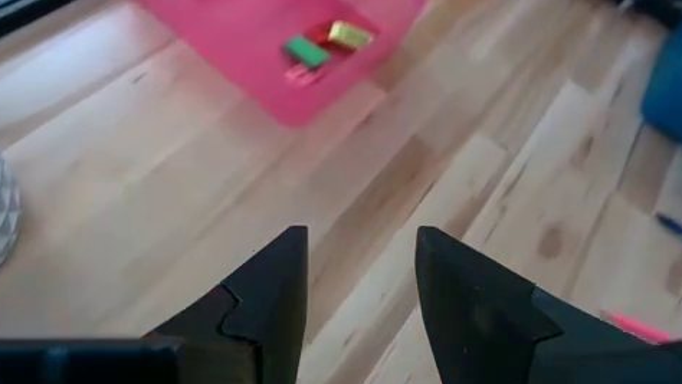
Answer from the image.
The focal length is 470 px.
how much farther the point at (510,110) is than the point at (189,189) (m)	0.118
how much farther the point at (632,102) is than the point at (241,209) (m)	0.165
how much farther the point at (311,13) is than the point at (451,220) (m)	0.080
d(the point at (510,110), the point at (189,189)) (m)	0.327
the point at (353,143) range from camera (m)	0.418
